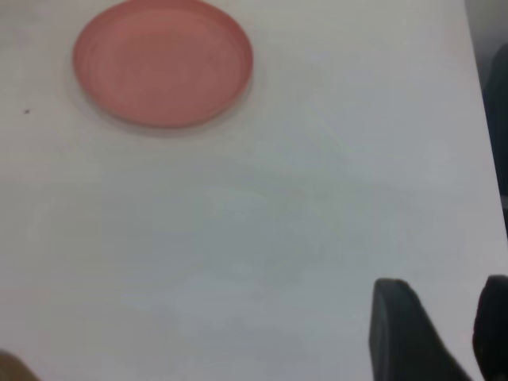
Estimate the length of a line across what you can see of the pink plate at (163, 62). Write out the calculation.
Actual size: about 20.4 cm
Edges: (73, 64), (252, 64)
Size in pixels = 252 - 73 = 179 px
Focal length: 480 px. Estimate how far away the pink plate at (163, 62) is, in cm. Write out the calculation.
Depth = focal length * actual size / size in pixels = 480 * 20.4 / 179 = 54.7 cm
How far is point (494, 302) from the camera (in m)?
0.119
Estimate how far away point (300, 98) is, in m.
0.565
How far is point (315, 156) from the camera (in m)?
0.523
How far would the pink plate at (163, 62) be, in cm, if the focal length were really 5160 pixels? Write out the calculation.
Depth = focal length * actual size / size in pixels = 5160 * 20.4 / 179 = 588.1 cm
